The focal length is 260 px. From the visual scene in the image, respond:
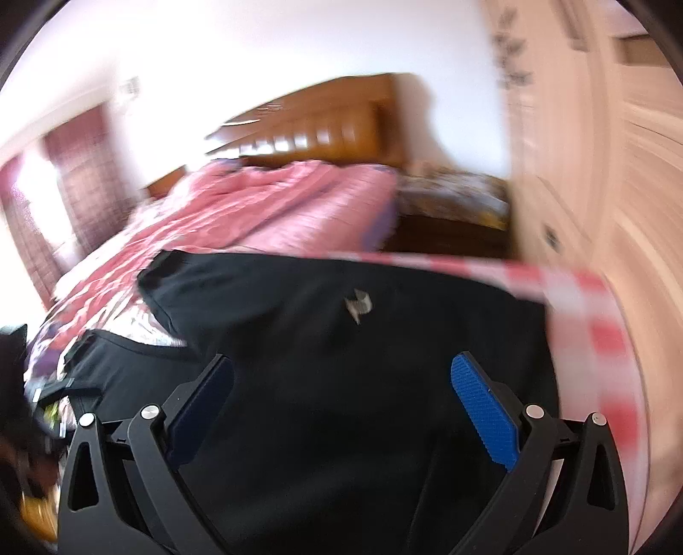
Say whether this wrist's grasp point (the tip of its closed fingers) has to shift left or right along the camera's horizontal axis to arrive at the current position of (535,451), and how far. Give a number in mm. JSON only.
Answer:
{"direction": "right", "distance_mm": 50}

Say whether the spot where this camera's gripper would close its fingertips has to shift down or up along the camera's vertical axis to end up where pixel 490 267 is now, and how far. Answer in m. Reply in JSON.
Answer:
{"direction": "up", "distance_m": 0.059}

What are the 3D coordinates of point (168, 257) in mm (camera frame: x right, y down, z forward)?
(-497, -75, 625)

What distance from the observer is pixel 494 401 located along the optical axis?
0.072 metres

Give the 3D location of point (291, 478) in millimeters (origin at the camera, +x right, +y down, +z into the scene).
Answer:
(-42, 156, 167)

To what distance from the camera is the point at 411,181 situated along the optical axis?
1.340 metres

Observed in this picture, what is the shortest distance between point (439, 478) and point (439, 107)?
65.13 inches

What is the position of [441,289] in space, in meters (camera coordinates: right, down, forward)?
(0.113, 0.006, 0.291)

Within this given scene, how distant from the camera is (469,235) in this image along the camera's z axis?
49.12 inches

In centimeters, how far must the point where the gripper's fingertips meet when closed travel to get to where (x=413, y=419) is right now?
9.9

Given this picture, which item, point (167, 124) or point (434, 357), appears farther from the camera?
point (167, 124)

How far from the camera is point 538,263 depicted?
691mm

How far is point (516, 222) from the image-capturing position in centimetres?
105.1

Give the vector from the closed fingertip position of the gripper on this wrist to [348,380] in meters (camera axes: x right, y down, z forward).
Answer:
(0.003, 0.050, 0.096)

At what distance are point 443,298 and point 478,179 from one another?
1.281 meters

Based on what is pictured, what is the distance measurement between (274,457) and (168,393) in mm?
186

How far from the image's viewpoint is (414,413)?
18.2 cm

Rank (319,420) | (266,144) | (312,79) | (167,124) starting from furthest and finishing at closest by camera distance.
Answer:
1. (167,124)
2. (266,144)
3. (312,79)
4. (319,420)

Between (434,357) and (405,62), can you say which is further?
(405,62)

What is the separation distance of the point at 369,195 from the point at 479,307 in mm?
957

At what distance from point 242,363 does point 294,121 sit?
1719 millimetres

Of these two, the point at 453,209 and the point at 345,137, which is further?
the point at 345,137

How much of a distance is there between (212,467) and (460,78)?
175.6 cm

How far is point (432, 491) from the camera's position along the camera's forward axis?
5.10 inches

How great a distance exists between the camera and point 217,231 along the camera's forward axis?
36.30 inches

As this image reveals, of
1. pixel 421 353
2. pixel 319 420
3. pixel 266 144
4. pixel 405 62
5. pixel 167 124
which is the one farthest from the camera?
pixel 167 124

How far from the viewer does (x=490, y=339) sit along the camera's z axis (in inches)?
8.58
